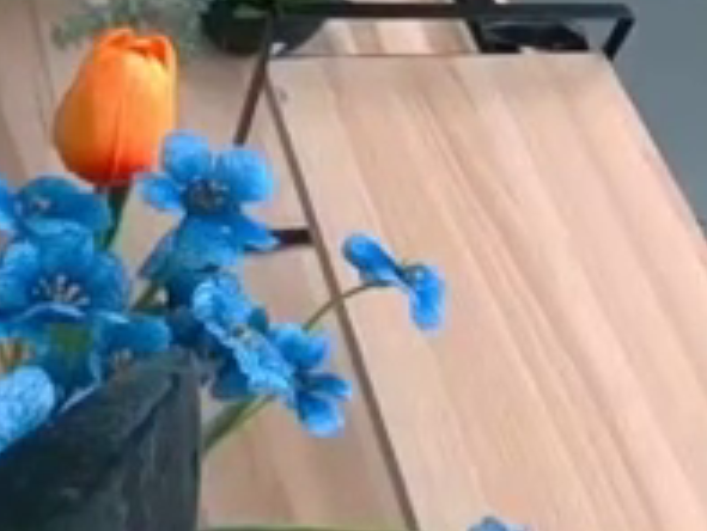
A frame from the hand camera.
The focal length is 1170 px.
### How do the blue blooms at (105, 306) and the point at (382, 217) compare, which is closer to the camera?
the blue blooms at (105, 306)

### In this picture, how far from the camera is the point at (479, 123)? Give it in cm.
approx. 57.7 cm

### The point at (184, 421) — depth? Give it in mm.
approx. 98 mm

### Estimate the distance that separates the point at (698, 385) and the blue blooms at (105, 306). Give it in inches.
approx. 12.6 in

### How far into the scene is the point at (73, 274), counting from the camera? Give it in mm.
approx. 275 mm

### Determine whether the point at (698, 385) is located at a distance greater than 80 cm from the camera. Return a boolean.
false

